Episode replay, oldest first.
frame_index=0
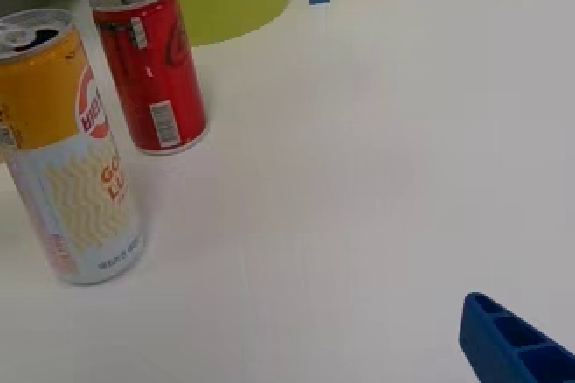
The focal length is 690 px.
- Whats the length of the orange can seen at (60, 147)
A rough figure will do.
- close to 14 centimeters
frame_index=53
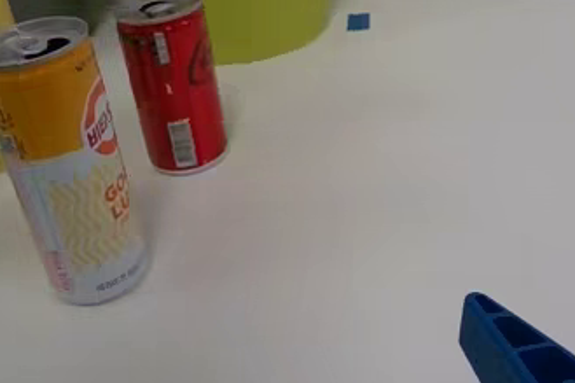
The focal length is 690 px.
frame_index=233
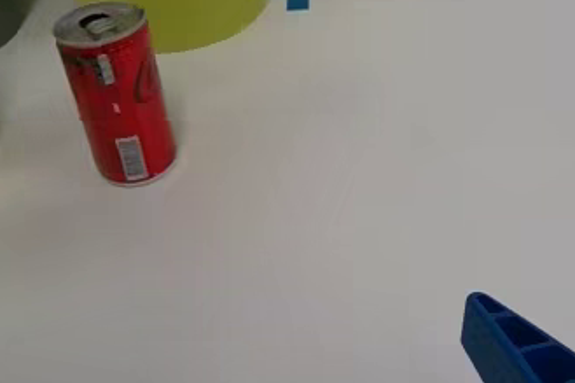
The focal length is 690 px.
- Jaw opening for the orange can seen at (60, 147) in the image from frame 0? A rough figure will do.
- 5 centimeters wide.
